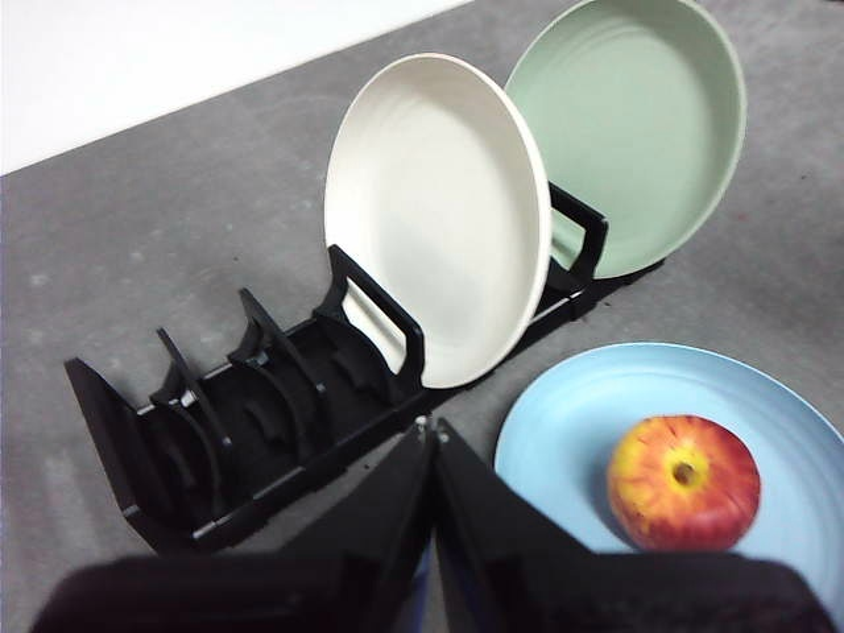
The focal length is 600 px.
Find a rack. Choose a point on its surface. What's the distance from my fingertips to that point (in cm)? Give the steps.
Where the fingertips would meet: pixel (431, 438), depth: about 13.3 cm
Rack: pixel (227, 445), depth: about 31.0 cm
Ahead = object depth - fingertip depth = 31.0 - 13.3 = 17.7 cm
Right of the fingertips: about -10.5 cm
Down from the fingertips: about 3.9 cm
Straight-line distance = sqrt(ahead^2 + right^2 + down^2) = sqrt(17.7^2 + (-10.5)^2 + 3.9^2) = 20.9 cm
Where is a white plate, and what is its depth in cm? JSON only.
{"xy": [438, 203], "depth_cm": 38.6}
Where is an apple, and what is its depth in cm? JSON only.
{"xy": [683, 487], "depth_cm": 29.2}
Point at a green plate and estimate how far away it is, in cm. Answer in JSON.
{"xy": [628, 89], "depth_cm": 44.1}
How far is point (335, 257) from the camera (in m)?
0.417
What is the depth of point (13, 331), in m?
0.481
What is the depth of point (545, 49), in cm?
46.4
